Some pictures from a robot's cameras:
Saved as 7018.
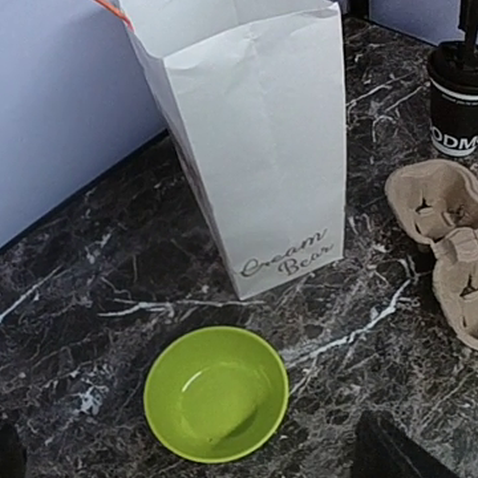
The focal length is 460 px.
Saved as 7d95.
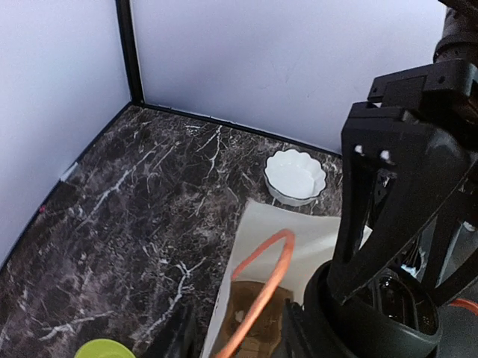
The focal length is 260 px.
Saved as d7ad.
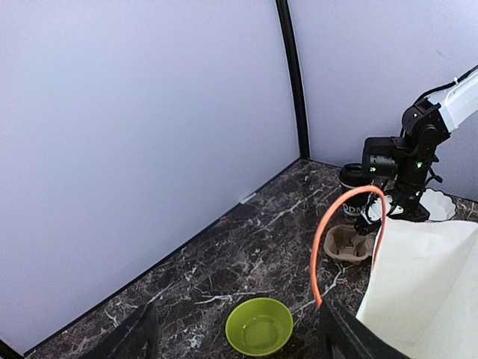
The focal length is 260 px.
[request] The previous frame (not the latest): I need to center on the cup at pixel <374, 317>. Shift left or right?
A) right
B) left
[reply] A
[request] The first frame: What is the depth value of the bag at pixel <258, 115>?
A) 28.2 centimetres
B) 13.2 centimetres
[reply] A
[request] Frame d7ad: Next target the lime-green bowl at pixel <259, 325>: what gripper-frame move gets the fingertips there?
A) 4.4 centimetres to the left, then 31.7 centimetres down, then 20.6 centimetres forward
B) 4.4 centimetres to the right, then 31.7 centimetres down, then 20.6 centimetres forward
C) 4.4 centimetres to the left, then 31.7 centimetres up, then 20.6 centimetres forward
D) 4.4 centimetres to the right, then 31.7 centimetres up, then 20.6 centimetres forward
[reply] B
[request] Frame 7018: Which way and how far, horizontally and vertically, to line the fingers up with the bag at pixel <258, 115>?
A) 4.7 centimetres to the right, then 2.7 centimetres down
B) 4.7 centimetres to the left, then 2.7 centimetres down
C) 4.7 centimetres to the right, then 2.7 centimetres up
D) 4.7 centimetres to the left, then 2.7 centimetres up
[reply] C
